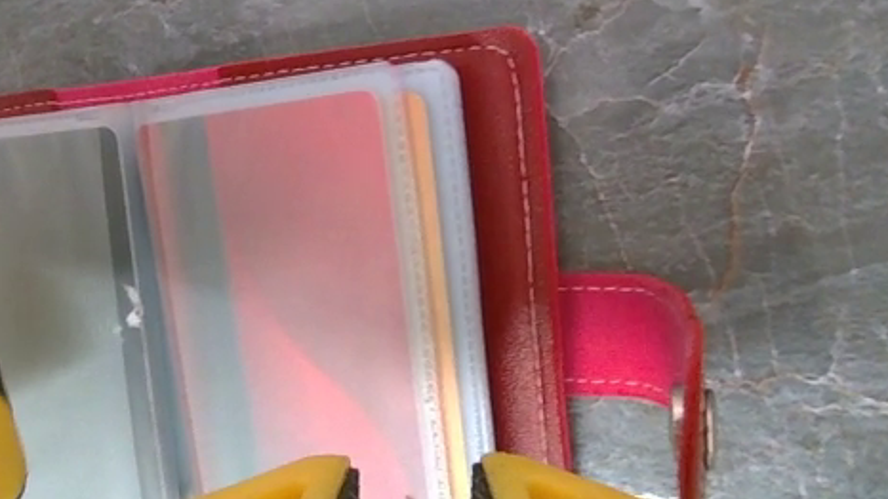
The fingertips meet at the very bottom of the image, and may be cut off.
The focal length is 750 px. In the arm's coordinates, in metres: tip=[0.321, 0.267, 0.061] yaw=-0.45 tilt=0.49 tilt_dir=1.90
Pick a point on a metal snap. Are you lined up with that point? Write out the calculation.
Metal snap: pixel (707, 419)
Spot straight below the gripper: (486, 396)
Gap right in the image ~ 0.035 m
Gap up in the image ~ -0.003 m
Image right, in the arm's axes = (cos(yaw), sin(yaw)) = (cos(-0.45), sin(-0.45)) = (0.900, -0.435)
Image up, in the arm's axes = (-sin(yaw), cos(yaw)) = (0.435, 0.900)
Move = gap right * image right + gap up * image up = 0.035 * (0.900, -0.435) + (-0.003) * (0.435, 0.900) = (0.030, -0.018) m
Target = tip + move = (0.321, 0.267) + (0.030, -0.018) = (0.351, 0.249) m
Distance to move = sqrt(0.030**2 + (-0.018)**2) = 0.035 m
Lined up (within 0.02 m)? 0.035 >= 0.02, so no
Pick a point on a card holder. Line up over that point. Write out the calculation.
Card holder: pixel (517, 214)
Spot straight below the gripper: (486, 396)
Gap right in the image ~ 0.004 m
Gap up in the image ~ 0.031 m
Image right, in the arm's axes = (cos(yaw), sin(yaw)) = (cos(-0.45), sin(-0.45)) = (0.900, -0.435)
Image up, in the arm's axes = (-sin(yaw), cos(yaw)) = (0.435, 0.900)
Move = gap right * image right + gap up * image up = 0.004 * (0.900, -0.435) + 0.031 * (0.435, 0.900) = (0.017, 0.026) m
Target = tip + move = (0.321, 0.267) + (0.017, 0.026) = (0.338, 0.293) m
Distance to move = sqrt(0.017**2 + 0.026**2) = 0.031 m
Lined up to begin with (within 0.02 m)? 0.031 >= 0.02, so no
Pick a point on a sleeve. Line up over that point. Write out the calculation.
Sleeve: pixel (303, 290)
Spot straight below the gripper: (486, 396)
Gap right in the image ~ -0.032 m
Gap up in the image ~ 0.017 m
Image right, in the arm's axes = (cos(yaw), sin(yaw)) = (cos(-0.45), sin(-0.45)) = (0.900, -0.435)
Image up, in the arm's axes = (-sin(yaw), cos(yaw)) = (0.435, 0.900)
Move = gap right * image right + gap up * image up = -0.032 * (0.900, -0.435) + 0.017 * (0.435, 0.900) = (-0.021, 0.029) m
Target = tip + move = (0.321, 0.267) + (-0.021, 0.029) = (0.300, 0.296) m
Distance to move = sqrt((-0.021)**2 + 0.029**2) = 0.036 m
Lined up to begin with (within 0.02 m)? 0.036 >= 0.02, so no
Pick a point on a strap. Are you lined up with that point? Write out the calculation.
Strap: pixel (635, 338)
Spot straight below the gripper: (486, 396)
Gap right in the image ~ 0.023 m
Gap up in the image ~ 0.010 m
Image right, in the arm's axes = (cos(yaw), sin(yaw)) = (cos(-0.45), sin(-0.45)) = (0.900, -0.435)
Image up, in the arm's axes = (-sin(yaw), cos(yaw)) = (0.435, 0.900)
Move = gap right * image right + gap up * image up = 0.023 * (0.900, -0.435) + 0.010 * (0.435, 0.900) = (0.025, -0.001) m
Target = tip + move = (0.321, 0.267) + (0.025, -0.001) = (0.346, 0.266) m
Distance to move = sqrt(0.025**2 + (-0.001)**2) = 0.025 m
Lined up (within 0.02 m)? 0.025 >= 0.02, so no
